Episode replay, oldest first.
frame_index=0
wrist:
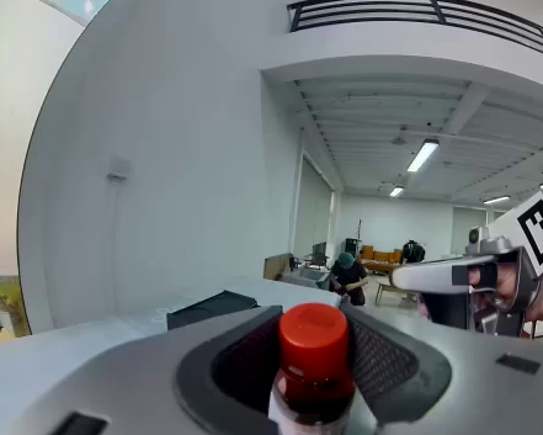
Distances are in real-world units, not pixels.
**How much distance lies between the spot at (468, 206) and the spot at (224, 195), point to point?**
657 cm

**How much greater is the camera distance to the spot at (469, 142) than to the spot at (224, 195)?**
45 cm

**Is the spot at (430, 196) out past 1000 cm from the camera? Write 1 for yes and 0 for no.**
0

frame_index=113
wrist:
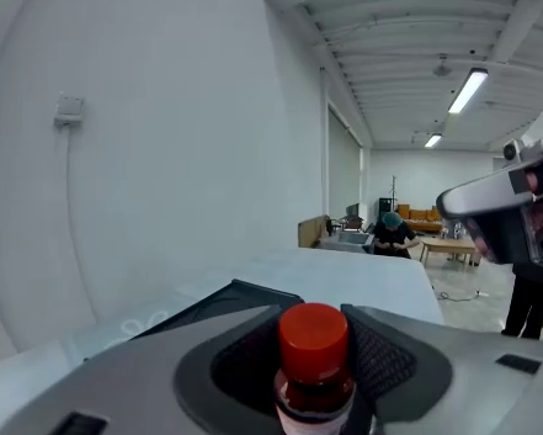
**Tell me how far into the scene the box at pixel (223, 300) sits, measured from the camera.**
28 cm

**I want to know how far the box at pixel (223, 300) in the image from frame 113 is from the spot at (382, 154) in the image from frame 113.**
589 cm

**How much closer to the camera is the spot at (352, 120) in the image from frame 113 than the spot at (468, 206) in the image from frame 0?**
66 cm

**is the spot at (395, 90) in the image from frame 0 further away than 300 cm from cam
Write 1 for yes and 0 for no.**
0

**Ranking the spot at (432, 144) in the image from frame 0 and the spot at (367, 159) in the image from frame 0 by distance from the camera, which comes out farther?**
the spot at (367, 159) in the image from frame 0

